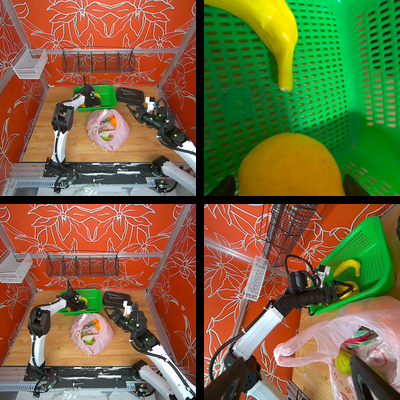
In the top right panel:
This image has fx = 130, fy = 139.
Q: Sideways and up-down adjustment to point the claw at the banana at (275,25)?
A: left by 8 mm, up by 97 mm
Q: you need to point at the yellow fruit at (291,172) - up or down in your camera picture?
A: up
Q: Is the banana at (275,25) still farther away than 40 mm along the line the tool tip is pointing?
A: yes
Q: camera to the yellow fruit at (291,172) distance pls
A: approx. 69 mm
